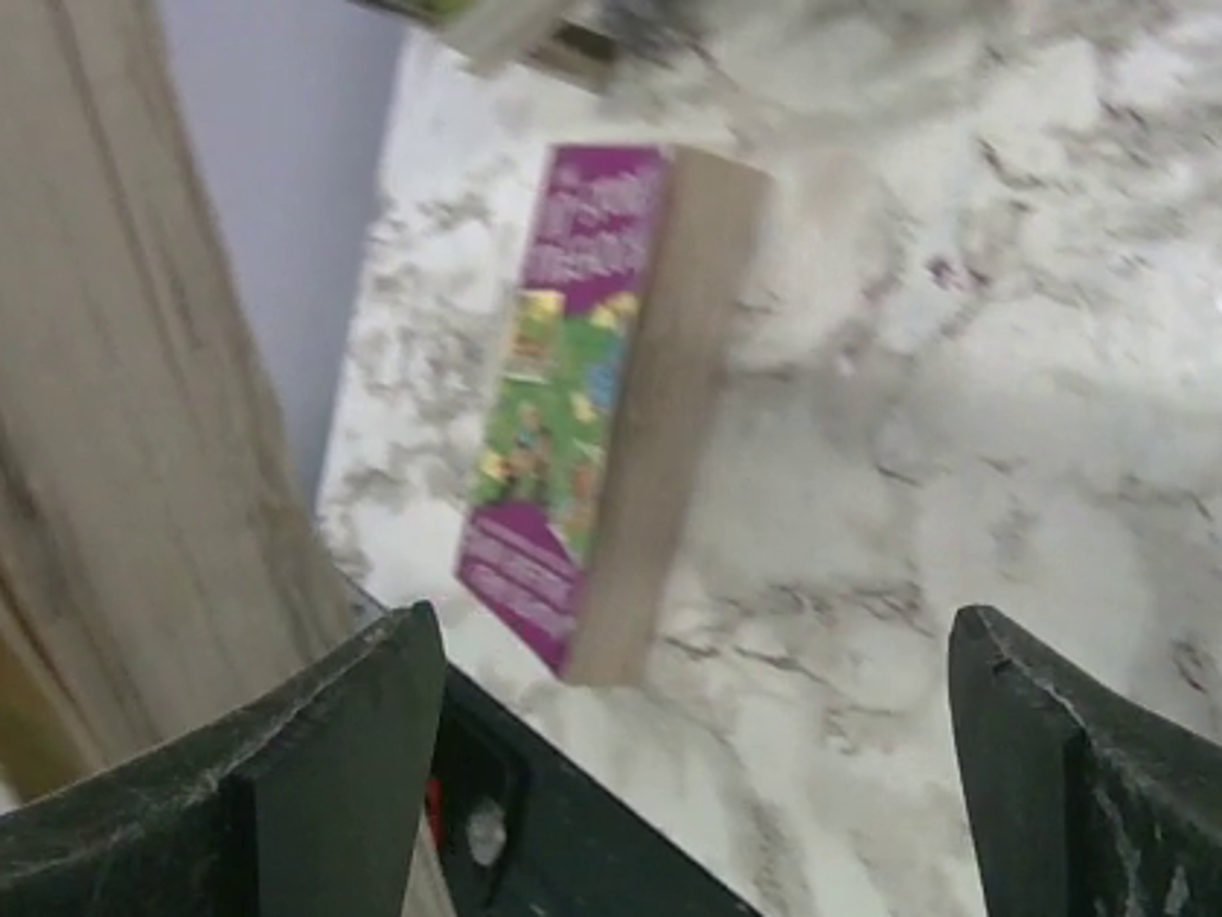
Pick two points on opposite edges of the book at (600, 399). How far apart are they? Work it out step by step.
True size ≈ 19.4 cm
Endpoints: (536, 652), (665, 147)
Size in pixels = √((665 - 536)² + (652 - 147)²) = 521 px
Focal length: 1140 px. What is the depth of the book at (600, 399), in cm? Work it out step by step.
Distance from the camera = focal length · true size / size in pixels = 1140 · 19.4 / 521 = 42.4 cm
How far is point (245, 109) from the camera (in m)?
0.723
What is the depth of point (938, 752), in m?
0.315
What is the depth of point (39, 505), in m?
0.119
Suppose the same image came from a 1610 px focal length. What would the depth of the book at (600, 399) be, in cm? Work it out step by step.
Distance from the camera = focal length · true size / size in pixels = 1610 · 19.4 / 521 = 60.0 cm
